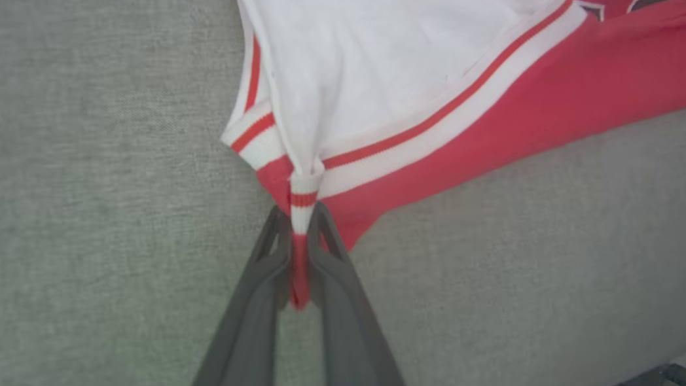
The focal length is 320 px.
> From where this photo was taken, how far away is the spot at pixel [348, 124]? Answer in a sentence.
The spot at pixel [348, 124] is at a depth of 12.8 centimeters.
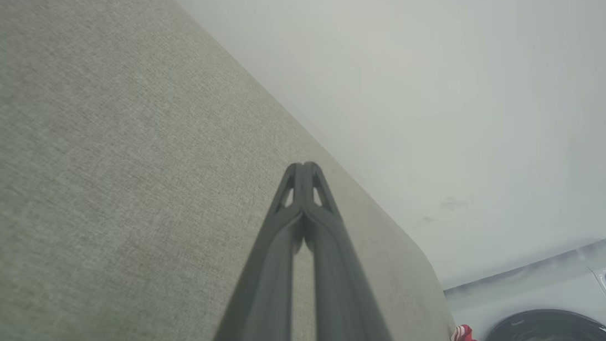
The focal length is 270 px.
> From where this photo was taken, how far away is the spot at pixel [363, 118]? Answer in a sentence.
The spot at pixel [363, 118] is at a depth of 64.5 centimeters.
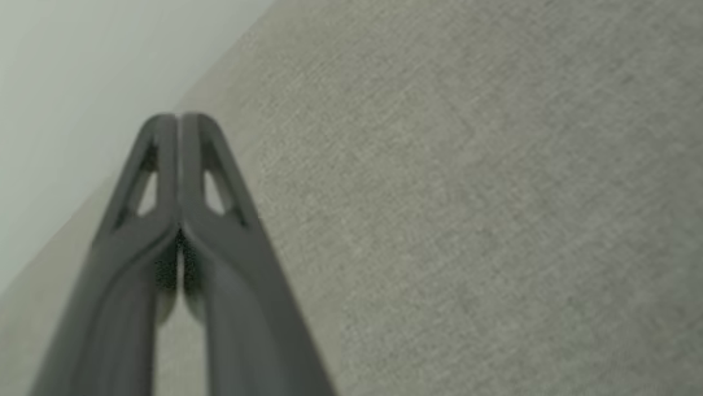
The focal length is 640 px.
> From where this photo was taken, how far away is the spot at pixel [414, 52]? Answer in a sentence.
The spot at pixel [414, 52] is at a depth of 28.2 centimeters.
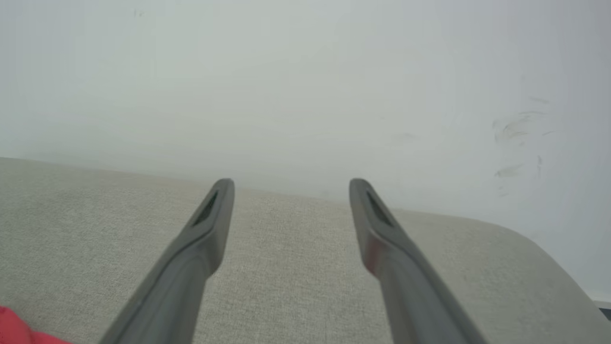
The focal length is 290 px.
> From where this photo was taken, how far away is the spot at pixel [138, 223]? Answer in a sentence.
The spot at pixel [138, 223] is at a depth of 35.9 centimeters.
